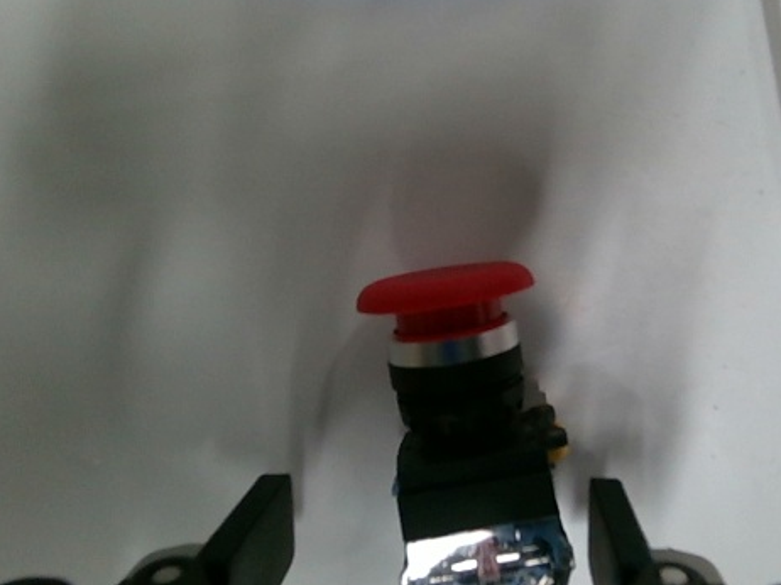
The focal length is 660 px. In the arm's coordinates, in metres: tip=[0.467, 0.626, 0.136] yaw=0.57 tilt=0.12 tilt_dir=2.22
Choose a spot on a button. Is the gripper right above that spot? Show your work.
Button: pixel (460, 437)
Spot straight below the gripper: (446, 506)
Offset right in the picture ≈ 0.005 m
Offset up in the picture ≈ 0.024 m
Picture right, in the arm's axes = (cos(yaw), sin(yaw)) = (cos(0.57), sin(0.57)) = (0.842, 0.540)
Picture up, in the arm's axes = (-sin(yaw), cos(yaw)) = (-0.540, 0.842)
Move = offset right × picture right + offset up × picture up = 0.005 × (0.842, 0.540) + 0.024 × (-0.540, 0.842) = (-0.009, 0.023) m
New position = tip + move = (0.467, 0.626) + (-0.009, 0.023) = (0.458, 0.649) m
Length of the move = √((-0.009)² + 0.023²) = 0.025 m
Lined up (within 0.02 m)? 0.025 ≥ 0.02, so no
